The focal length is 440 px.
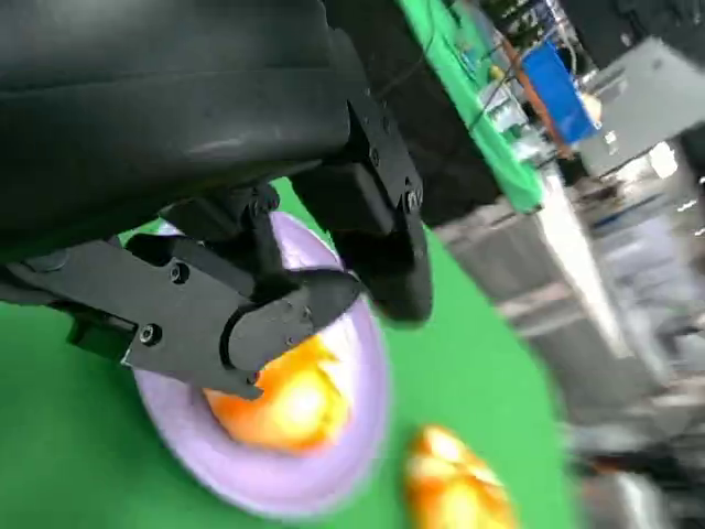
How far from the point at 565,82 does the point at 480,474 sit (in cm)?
90.2

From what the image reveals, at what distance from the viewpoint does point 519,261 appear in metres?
1.213

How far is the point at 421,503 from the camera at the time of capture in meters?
0.320

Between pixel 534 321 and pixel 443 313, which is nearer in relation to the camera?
pixel 443 313

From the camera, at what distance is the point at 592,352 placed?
5.045 ft

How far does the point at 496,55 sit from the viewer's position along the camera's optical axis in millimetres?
1237

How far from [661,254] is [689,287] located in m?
0.501

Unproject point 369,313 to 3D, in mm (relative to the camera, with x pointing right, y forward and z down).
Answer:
(9, 347, 38)

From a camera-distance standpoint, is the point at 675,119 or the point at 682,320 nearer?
the point at 675,119

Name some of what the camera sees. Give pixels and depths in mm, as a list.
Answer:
- plate (365, 374): 337 mm
- blurred bread (456, 484): 325 mm

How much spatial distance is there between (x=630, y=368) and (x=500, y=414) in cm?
143.1

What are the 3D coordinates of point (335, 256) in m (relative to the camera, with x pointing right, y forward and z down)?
(-0.019, 0.352, -0.008)

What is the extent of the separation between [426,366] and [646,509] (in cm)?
166.9

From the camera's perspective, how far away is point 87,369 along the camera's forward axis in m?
0.204

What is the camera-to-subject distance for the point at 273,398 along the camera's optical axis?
21.4 cm

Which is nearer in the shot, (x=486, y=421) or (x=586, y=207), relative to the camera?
(x=486, y=421)

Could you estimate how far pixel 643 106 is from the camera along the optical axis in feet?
4.315

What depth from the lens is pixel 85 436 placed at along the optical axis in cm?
19.2
